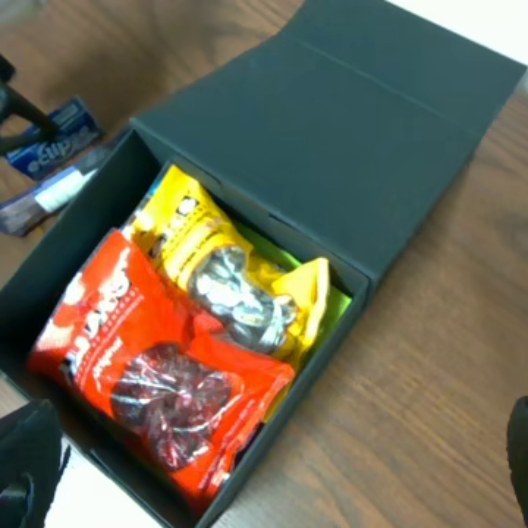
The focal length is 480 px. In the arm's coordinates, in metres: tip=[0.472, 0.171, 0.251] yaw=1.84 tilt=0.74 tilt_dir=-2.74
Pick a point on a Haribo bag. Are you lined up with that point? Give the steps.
Haribo bag: pixel (129, 346)
Going straight down, the gripper lands at: (319, 419)
Gap right in the image ≈ -0.114 m
Gap up in the image ≈ 0.042 m
Image right, in the arm's axes = (cos(yaw), sin(yaw)) = (cos(1.84), sin(1.84)) = (-0.266, 0.964)
Image up, in the arm's axes = (-sin(yaw), cos(yaw)) = (-0.964, -0.266)
Move = gap right * image right + gap up * image up = -0.114 * (-0.266, 0.964) + 0.042 * (-0.964, -0.266) = (-0.010, -0.121) m
Goal = tip + move = (0.472, 0.171) + (-0.010, -0.121) = (0.462, 0.050) m
Length of the move = sqrt((-0.010)^2 + (-0.121)^2) = 0.121 m
Lined up (within 0.02 m)? 0.121 >= 0.02, so no
